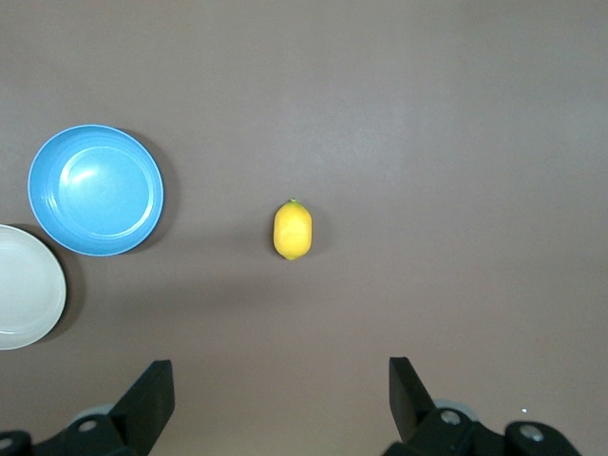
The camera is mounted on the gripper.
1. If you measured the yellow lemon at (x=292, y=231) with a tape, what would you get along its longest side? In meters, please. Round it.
Best guess, 0.09 m.
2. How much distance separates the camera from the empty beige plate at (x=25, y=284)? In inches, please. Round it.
I'd estimate 23 in.
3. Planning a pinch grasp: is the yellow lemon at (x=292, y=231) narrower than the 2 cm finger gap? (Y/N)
N
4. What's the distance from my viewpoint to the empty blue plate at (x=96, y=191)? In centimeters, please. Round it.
57 cm from the camera.
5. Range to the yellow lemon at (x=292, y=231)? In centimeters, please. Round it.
I'd say 54 cm.
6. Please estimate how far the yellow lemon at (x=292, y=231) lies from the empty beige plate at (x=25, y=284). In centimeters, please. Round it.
Somewhere around 43 cm.
